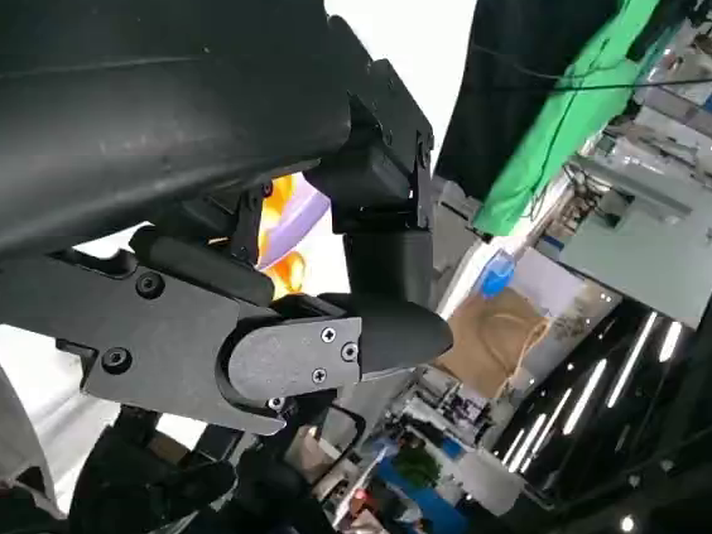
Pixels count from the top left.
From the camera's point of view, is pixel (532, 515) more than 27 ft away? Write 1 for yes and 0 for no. 0
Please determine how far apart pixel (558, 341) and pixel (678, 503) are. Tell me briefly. It's about 9.3 ft.
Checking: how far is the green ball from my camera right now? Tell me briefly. I don't see a green ball.
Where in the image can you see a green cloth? (562, 133)
